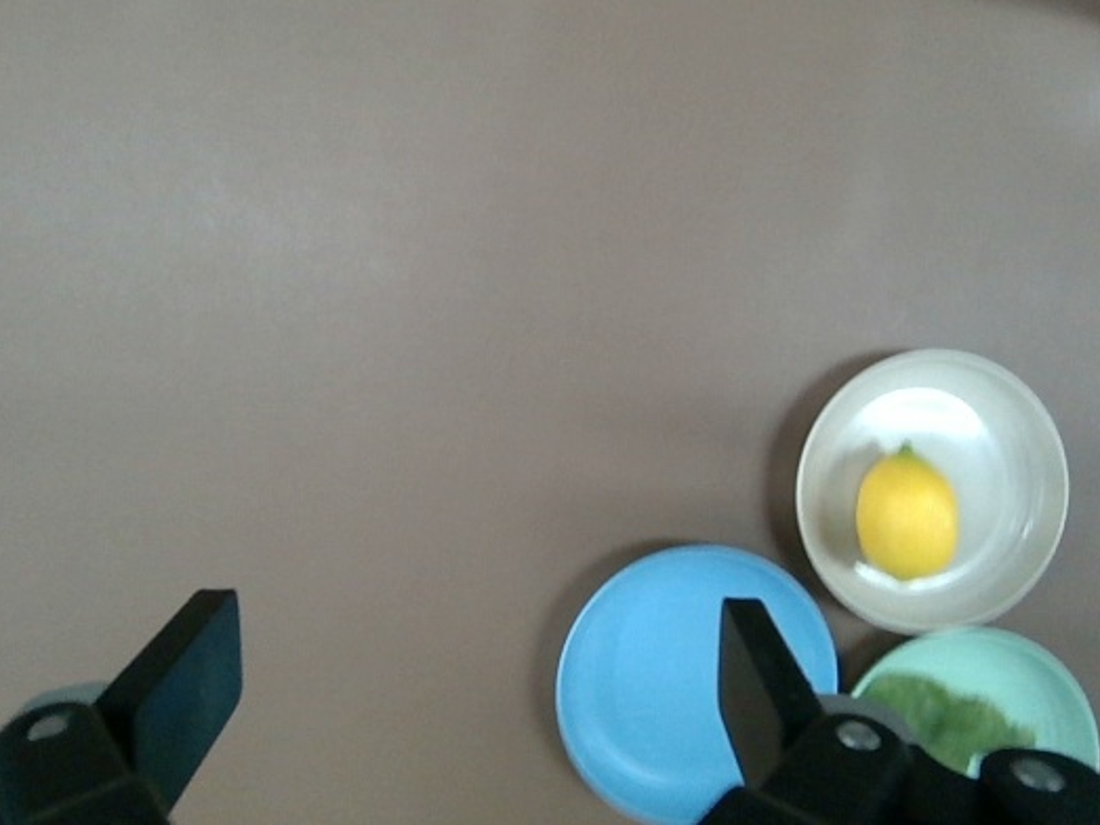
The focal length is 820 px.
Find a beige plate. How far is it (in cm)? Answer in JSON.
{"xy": [1014, 449], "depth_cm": 57.9}
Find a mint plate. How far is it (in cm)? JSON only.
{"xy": [1042, 674], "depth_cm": 57.9}
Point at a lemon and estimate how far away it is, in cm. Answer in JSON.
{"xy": [905, 516], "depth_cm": 53.6}
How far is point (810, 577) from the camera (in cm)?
58.7
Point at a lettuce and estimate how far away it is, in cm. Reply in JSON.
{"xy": [958, 718], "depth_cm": 58.1}
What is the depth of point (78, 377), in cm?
55.7
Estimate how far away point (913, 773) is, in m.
0.10
